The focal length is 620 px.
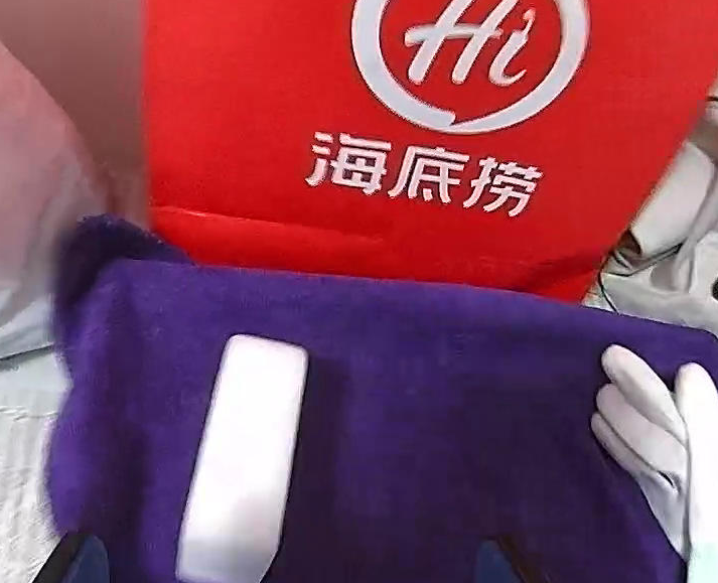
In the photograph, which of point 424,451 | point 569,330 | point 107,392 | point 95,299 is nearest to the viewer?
point 107,392

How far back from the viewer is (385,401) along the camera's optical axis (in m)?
0.28

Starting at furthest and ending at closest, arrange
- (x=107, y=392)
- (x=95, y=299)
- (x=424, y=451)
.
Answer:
(x=424, y=451), (x=95, y=299), (x=107, y=392)

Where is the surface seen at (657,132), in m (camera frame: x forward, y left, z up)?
(0.239, -0.128, 0.071)

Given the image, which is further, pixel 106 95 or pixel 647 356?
pixel 647 356

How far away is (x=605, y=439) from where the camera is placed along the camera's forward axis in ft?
0.92

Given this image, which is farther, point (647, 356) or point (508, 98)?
point (647, 356)

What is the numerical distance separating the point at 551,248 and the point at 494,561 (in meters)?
0.20

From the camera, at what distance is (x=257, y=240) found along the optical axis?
0.888 feet

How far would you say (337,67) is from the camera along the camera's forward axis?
211 millimetres

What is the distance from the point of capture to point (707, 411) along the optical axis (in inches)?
10.08

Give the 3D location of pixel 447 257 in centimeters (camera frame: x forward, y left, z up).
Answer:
(28.4, -4.1, 1.6)

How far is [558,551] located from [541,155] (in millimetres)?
168

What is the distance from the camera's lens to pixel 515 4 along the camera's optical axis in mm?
194

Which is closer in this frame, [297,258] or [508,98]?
[508,98]

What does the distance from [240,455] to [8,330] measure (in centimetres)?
11.7

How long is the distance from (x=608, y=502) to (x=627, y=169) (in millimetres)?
153

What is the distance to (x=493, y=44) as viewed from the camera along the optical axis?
0.21m

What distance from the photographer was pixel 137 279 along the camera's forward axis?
247mm

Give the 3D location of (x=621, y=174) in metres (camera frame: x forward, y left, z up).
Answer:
(0.256, -0.117, 0.054)

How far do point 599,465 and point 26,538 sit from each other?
0.847 feet

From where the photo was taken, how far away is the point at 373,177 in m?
0.25

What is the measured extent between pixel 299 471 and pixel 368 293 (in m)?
0.08
